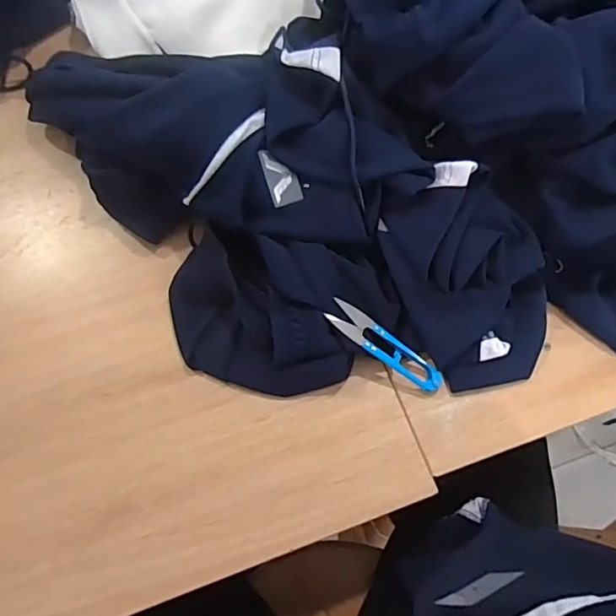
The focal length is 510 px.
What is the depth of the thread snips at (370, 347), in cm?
45.3
